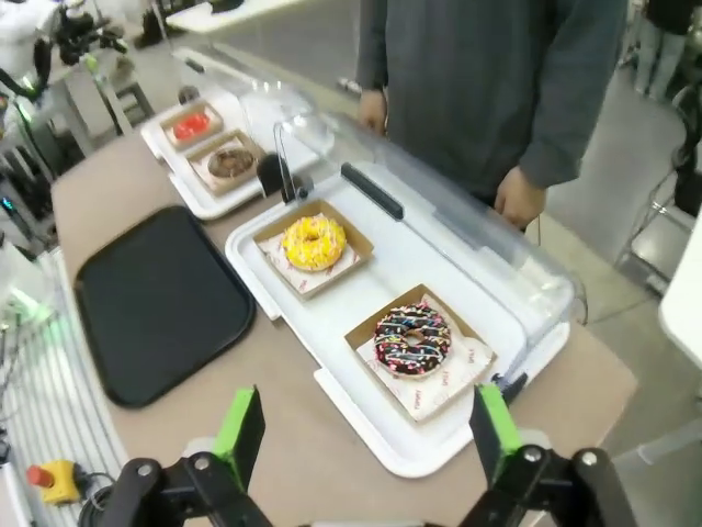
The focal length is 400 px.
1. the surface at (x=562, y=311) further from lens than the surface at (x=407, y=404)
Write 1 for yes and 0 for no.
0
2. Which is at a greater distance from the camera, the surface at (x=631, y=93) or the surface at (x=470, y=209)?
surface at (x=631, y=93)
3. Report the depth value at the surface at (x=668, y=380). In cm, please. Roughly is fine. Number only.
110
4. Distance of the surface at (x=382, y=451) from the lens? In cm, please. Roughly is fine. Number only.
40
